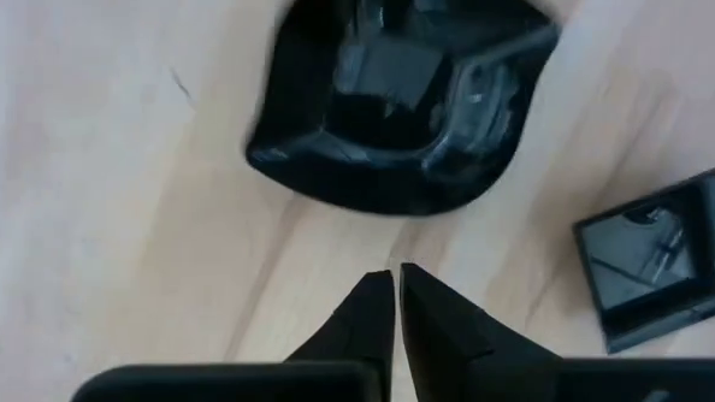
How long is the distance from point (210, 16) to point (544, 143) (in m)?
0.126

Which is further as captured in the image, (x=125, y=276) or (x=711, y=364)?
(x=125, y=276)

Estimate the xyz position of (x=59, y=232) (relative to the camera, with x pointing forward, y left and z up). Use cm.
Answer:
(14.5, 11.3, -1.2)

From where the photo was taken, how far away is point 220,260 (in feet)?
0.489

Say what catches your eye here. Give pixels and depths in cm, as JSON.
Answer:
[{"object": "rounded plate", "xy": [406, 102], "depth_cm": 13.0}, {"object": "square plate", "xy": [657, 271], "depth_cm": 14.5}]

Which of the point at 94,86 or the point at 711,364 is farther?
the point at 94,86

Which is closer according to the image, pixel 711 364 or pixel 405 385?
pixel 711 364

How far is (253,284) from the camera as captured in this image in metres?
0.151

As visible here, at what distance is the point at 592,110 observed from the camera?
0.463 ft

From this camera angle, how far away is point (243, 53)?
5.30 inches

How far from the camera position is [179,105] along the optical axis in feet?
0.450

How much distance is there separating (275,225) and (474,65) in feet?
0.294

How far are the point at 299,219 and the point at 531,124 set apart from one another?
3.62 inches

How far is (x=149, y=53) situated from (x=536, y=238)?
156mm

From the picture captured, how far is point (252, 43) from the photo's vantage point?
134mm

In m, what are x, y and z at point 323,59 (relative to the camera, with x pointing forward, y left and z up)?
(0.129, 0.011, 0.047)

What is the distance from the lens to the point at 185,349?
15.6 cm

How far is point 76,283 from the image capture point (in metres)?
0.149
